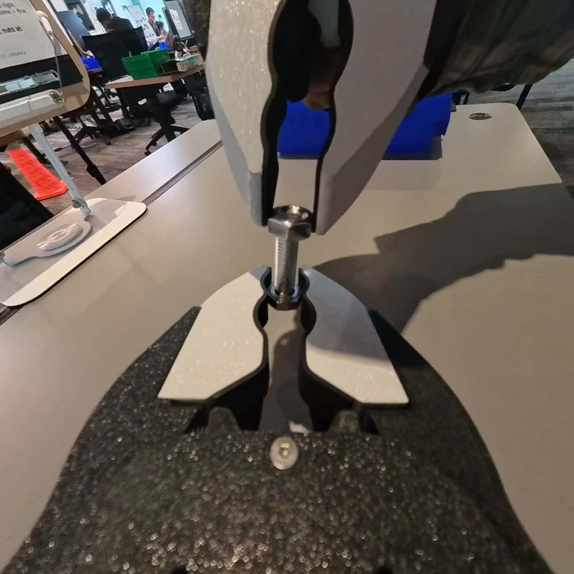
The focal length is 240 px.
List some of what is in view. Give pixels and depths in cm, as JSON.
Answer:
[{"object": "dark nut", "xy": [285, 299], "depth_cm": 11.2}, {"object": "table", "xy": [155, 279], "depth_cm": 28.7}]

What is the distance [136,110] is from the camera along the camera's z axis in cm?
248.6

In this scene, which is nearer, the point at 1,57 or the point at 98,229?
the point at 1,57

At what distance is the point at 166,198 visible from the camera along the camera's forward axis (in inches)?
16.72

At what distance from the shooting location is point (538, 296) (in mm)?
204

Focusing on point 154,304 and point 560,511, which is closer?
point 560,511

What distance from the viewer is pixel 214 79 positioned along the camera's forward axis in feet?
0.259

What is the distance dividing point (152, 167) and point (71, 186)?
0.609 feet

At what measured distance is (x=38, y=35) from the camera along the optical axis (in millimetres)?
285

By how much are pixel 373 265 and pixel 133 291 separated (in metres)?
0.273

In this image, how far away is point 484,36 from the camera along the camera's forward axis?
0.143 m

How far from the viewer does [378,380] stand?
0.225ft

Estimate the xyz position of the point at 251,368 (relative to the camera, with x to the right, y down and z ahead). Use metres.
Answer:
(-0.010, 0.024, 0.071)

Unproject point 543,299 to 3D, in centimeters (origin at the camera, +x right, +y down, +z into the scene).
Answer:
(21.4, 1.0, 20.2)

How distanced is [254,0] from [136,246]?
1.104 feet

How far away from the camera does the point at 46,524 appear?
42 millimetres

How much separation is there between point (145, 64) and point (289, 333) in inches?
100.68

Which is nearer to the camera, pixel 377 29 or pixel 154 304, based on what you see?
pixel 377 29
